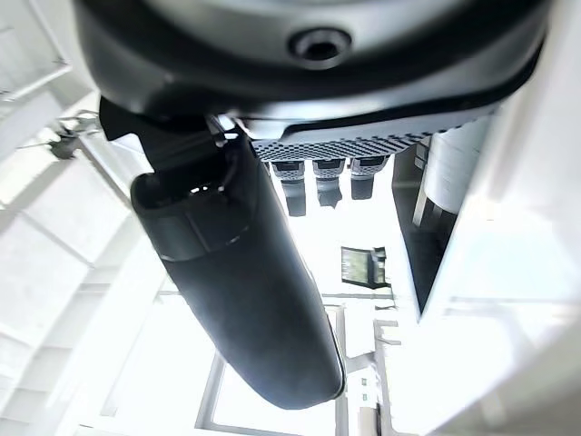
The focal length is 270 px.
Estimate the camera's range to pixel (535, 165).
I'd estimate 12.3 cm.
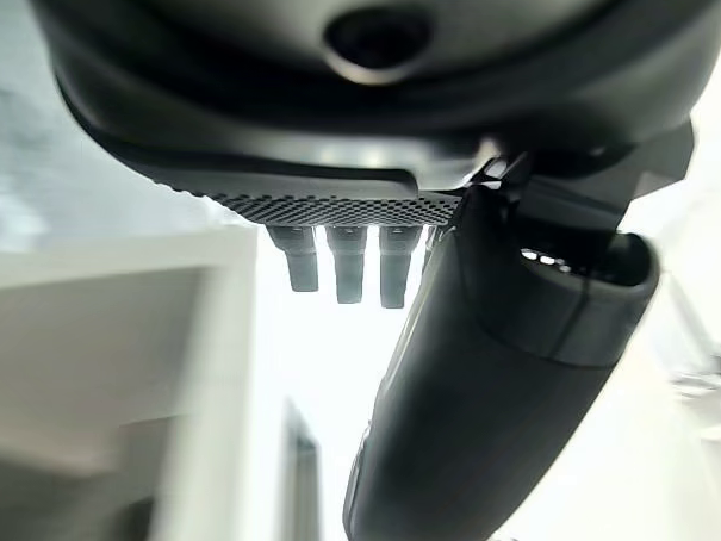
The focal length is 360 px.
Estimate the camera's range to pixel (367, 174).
I'd estimate 6.2 cm.
